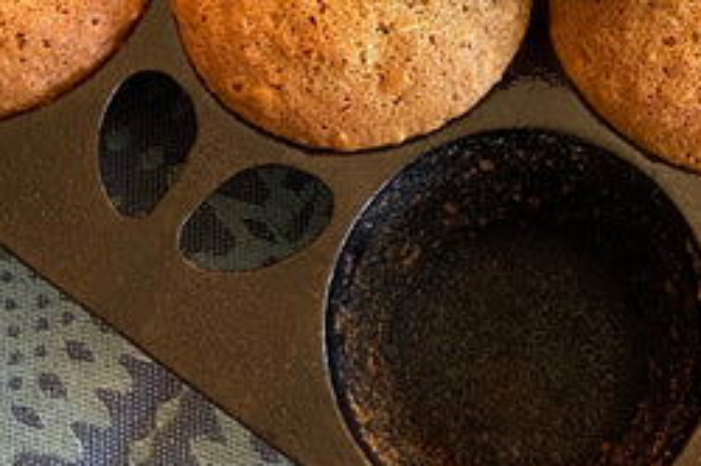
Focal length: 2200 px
the pan handle hole @ <144, 141> width (real): 0.7 in
the pan handle hole @ <144, 141> long side: 1.1 in
the muffin tin @ <511, 217> depth (from camera): 15.3 in
